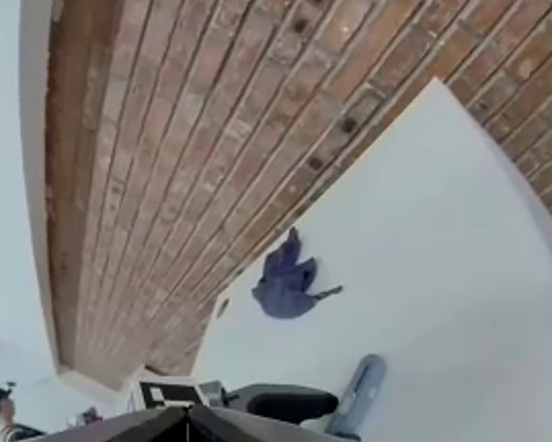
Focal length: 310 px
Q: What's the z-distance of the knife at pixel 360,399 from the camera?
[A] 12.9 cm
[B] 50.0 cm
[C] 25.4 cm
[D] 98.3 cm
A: C
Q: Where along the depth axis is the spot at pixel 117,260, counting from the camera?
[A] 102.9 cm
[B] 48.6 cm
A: A
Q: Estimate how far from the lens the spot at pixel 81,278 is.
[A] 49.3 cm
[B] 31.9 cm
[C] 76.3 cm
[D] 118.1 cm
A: D
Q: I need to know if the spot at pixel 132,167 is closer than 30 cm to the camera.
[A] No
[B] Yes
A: A
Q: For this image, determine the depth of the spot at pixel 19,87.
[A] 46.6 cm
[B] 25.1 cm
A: A
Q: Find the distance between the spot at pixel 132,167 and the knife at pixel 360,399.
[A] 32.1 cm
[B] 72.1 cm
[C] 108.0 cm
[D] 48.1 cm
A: B
